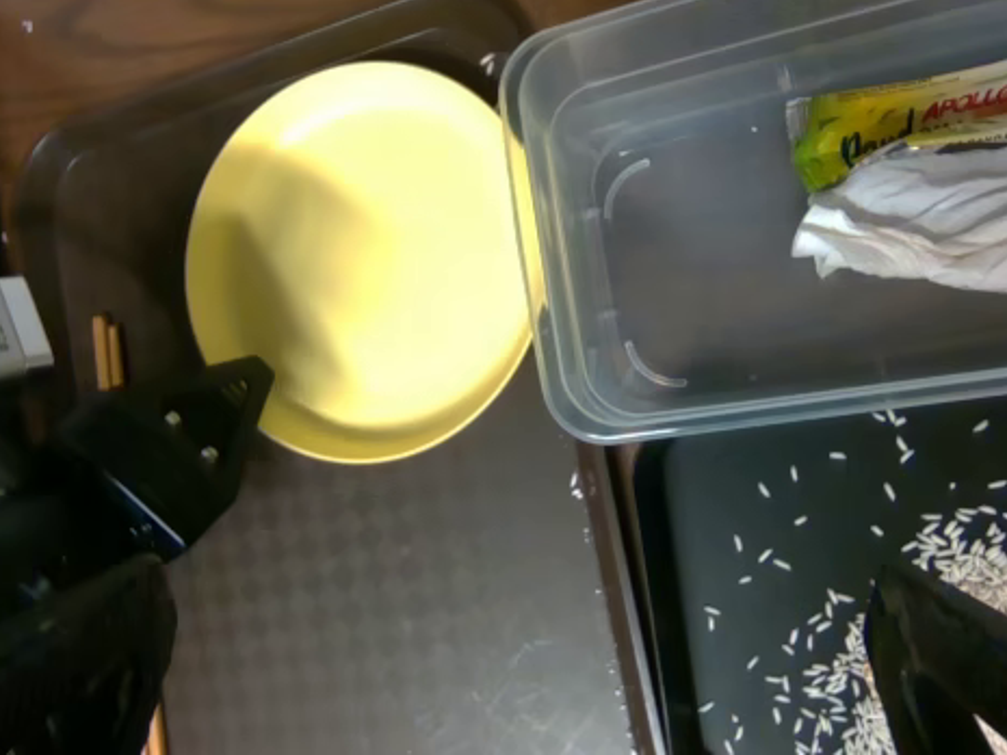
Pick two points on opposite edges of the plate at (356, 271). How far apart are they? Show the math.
True size ≈ 18.8 cm
Edges: (324, 72), (379, 459)
Apparent size = √((379 − 324)² + (459 − 72)²) = 391 px
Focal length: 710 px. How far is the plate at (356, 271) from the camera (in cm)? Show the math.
Depth = focal length × true size / apparent size = 710 × 18.8 / 391 = 34.1 cm
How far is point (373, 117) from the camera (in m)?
0.34
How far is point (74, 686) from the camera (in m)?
0.08
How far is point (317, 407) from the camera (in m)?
0.35
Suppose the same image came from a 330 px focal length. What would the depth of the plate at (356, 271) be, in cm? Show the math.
Depth = focal length × true size / apparent size = 330 × 18.8 / 391 = 15.9 cm
